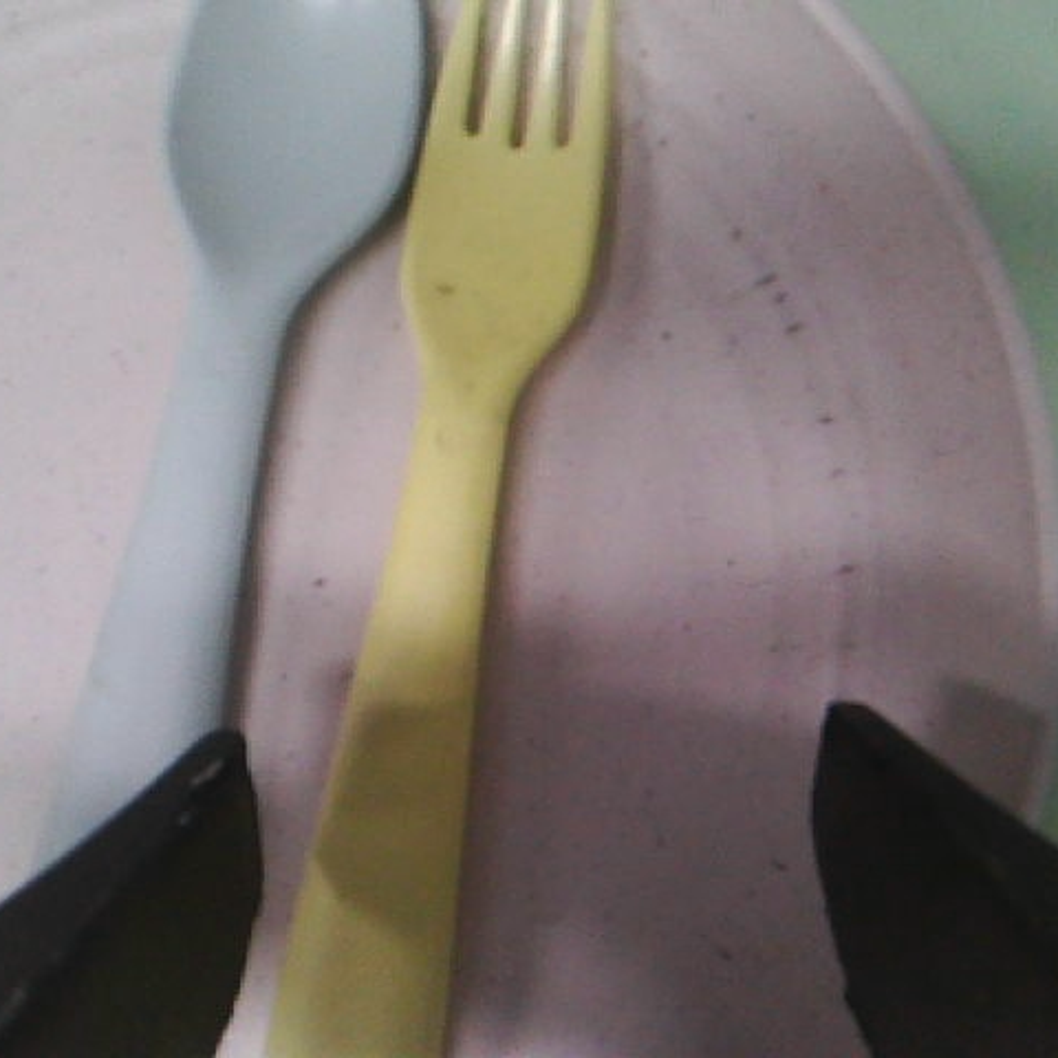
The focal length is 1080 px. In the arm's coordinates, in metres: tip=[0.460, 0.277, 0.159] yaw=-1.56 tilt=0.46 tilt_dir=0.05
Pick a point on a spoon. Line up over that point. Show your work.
Spoon: pixel (296, 98)
Where the gripper would land: (558, 760)
Error right in the picture ≈ -0.032 m
Error up in the picture ≈ 0.090 m
Picture right, in the arm's axes = (cos(yaw), sin(yaw)) = (cos(-1.56), sin(-1.56)) = (0.011, -1.000)
Picture up, in the arm's axes = (-sin(yaw), cos(yaw)) = (1.000, 0.011)
Move = error right × picture right + error up × picture up = -0.032 × (0.011, -1.000) + 0.090 × (1.000, 0.011) = (0.090, 0.033) m
Goal = tip + move = (0.460, 0.277) + (0.090, 0.033) = (0.550, 0.310) m
Distance to move = √(0.090² + 0.033²) = 0.096 m
Lined up before the move (within 0.02 m)? 0.096 ≥ 0.02, so no
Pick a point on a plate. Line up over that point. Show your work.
Plate: pixel (781, 508)
Where the gripper would land: (558, 760)
Error right in the picture ≈ 0.032 m
Error up in the picture ≈ 0.035 m
Picture right, in the arm's axes = (cos(yaw), sin(yaw)) = (cos(-1.56), sin(-1.56)) = (0.011, -1.000)
Picture up, in the arm's axes = (-sin(yaw), cos(yaw)) = (1.000, 0.011)
Move = error right × picture right + error up × picture up = 0.032 × (0.011, -1.000) + 0.035 × (1.000, 0.011) = (0.035, -0.032) m
Goal = tip + move = (0.460, 0.277) + (0.035, -0.032) = (0.495, 0.245) m
Distance to move = √(0.035² + (-0.032)²) = 0.047 m
Lined up before the move (within 0.02 m)? 0.047 ≥ 0.02, so no
